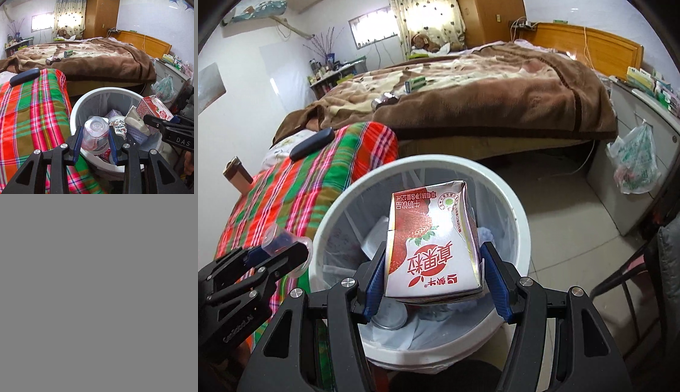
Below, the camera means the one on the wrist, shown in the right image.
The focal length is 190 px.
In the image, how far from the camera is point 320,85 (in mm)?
1771

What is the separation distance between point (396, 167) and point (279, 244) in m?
0.176

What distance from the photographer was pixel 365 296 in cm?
6.9

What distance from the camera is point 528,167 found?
0.870m

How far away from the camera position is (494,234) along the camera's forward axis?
0.210 metres

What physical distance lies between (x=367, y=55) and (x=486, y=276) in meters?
2.870

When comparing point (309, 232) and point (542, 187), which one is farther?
point (542, 187)

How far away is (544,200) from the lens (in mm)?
727

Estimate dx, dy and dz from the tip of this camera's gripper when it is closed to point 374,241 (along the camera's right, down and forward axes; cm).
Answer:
(-8.6, 2.2, 12.1)

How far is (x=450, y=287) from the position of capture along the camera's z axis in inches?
3.20

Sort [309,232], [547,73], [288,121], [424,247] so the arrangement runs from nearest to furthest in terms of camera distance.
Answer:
[424,247], [309,232], [547,73], [288,121]

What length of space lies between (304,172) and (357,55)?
259.5 cm

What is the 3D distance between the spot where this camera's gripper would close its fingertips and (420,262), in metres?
0.038

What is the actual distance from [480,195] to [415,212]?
12.5 centimetres

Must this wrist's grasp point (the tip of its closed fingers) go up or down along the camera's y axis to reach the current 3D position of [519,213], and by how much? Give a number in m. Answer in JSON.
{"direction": "up", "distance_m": 0.024}

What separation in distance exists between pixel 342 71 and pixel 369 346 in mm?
2633

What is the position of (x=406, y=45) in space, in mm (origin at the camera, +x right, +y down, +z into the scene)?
(-360, -2008, 1766)

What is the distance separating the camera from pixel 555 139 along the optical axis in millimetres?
552

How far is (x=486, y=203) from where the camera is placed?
21.5 cm

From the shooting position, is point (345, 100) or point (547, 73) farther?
point (345, 100)

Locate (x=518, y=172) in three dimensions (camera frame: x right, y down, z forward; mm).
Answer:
(421, -137, 861)

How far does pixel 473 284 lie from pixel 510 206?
106 millimetres

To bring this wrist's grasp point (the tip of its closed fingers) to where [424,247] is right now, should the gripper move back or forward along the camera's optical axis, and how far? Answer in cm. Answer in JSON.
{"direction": "back", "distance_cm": 3.2}

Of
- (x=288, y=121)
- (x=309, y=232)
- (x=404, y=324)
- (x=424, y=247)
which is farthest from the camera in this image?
(x=288, y=121)

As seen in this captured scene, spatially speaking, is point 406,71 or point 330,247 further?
point 406,71

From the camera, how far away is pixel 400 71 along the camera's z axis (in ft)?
3.352

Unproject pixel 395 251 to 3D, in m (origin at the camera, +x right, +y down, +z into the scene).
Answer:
(-0.022, 0.028, 0.099)
